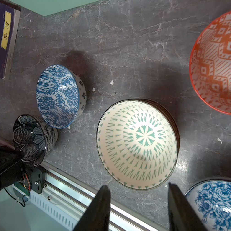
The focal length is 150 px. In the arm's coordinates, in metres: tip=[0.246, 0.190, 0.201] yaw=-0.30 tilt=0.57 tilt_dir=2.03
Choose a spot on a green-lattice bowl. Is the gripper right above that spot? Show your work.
Green-lattice bowl: pixel (137, 143)
Spot straight below the gripper: (172, 145)
Gap right in the image ~ -0.066 m
Gap up in the image ~ -0.017 m
Image right, in the arm's axes = (cos(yaw), sin(yaw)) = (cos(-0.30), sin(-0.30)) = (0.955, -0.296)
Image up, in the arm's axes = (-sin(yaw), cos(yaw)) = (0.296, 0.955)
Move = gap right * image right + gap up * image up = -0.066 * (0.955, -0.296) + (-0.017) * (0.296, 0.955) = (-0.068, 0.003) m
Goal = tip + move = (0.246, 0.190) + (-0.068, 0.003) = (0.178, 0.193) m
Distance to move = sqrt((-0.068)**2 + 0.003**2) = 0.068 m
Lined up (within 0.02 m)? 0.068 >= 0.02, so no
